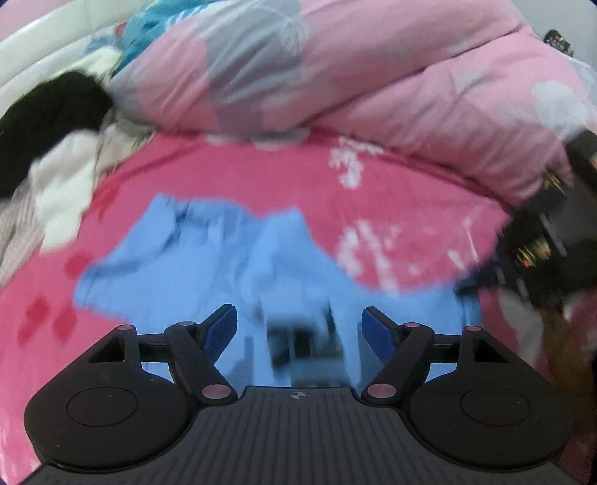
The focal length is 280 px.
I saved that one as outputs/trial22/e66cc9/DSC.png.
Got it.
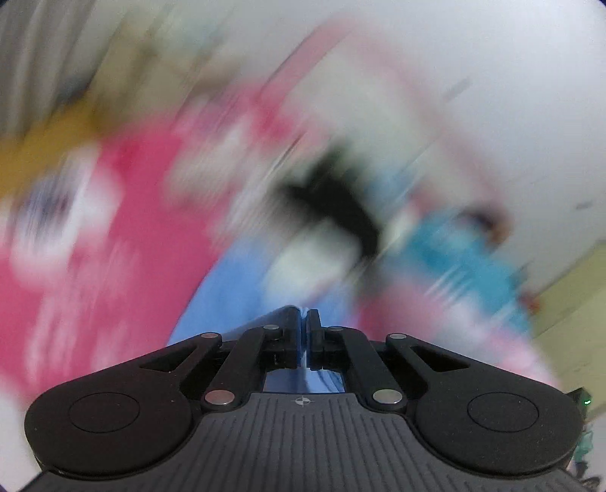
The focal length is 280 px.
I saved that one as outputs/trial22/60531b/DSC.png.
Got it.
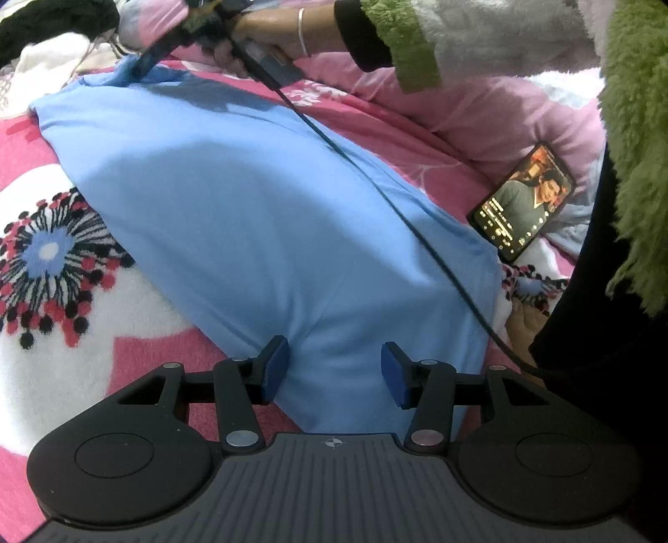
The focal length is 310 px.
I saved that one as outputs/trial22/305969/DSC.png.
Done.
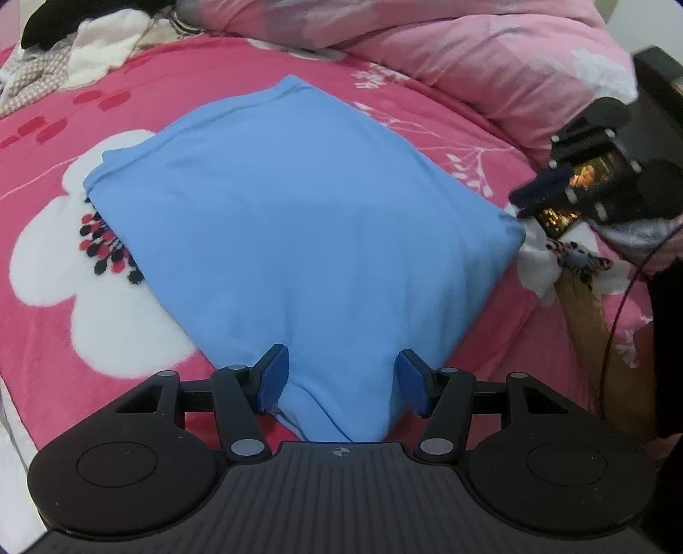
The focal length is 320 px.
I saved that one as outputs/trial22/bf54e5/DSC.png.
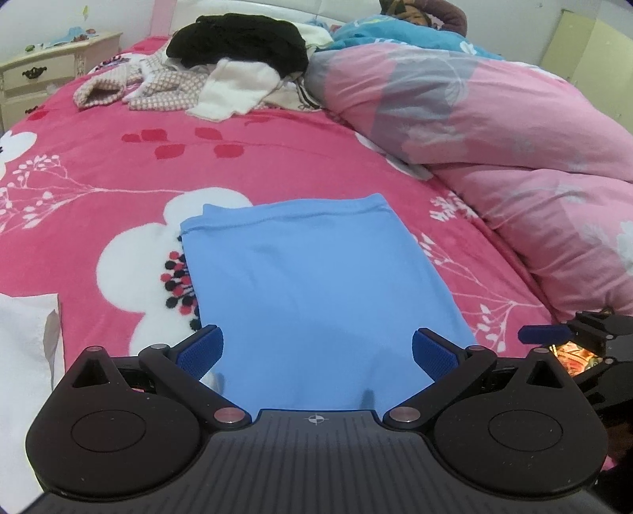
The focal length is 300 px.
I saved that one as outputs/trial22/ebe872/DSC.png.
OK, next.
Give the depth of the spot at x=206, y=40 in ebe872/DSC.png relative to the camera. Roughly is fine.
46 cm

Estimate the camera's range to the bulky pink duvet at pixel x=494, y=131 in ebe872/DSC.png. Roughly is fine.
37 cm

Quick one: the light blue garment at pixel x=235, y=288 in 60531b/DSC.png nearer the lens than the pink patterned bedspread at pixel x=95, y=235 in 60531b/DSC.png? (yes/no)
No

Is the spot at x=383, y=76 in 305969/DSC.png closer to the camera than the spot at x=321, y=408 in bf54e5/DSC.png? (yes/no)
No

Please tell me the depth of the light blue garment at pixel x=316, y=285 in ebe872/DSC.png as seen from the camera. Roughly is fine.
27 cm

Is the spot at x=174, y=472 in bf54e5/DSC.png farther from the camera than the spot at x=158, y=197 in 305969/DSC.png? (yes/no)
No

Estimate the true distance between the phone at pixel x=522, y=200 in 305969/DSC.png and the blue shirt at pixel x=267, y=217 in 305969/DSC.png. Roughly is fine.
29 cm

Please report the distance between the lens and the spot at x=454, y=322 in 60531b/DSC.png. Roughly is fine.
53 cm

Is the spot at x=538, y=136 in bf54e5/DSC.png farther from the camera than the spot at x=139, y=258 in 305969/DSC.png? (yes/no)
Yes

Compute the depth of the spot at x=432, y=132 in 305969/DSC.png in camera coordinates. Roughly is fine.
38 cm

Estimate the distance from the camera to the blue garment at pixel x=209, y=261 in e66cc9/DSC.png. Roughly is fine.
29 cm

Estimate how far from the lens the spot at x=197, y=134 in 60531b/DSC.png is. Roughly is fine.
63 cm

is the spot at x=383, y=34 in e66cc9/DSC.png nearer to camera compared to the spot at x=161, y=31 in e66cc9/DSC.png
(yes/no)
Yes

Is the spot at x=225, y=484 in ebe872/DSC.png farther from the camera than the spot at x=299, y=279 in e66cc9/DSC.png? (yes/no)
No

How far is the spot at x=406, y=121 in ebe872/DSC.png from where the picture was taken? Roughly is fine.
47 cm

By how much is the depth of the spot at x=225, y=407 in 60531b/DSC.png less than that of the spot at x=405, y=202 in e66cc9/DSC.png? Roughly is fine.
29 cm

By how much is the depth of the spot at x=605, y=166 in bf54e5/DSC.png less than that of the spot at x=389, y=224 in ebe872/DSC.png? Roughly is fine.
17 cm

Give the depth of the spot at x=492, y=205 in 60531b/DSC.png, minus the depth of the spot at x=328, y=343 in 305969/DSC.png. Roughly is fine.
118 cm

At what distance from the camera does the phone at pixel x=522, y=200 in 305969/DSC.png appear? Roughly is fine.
31 cm

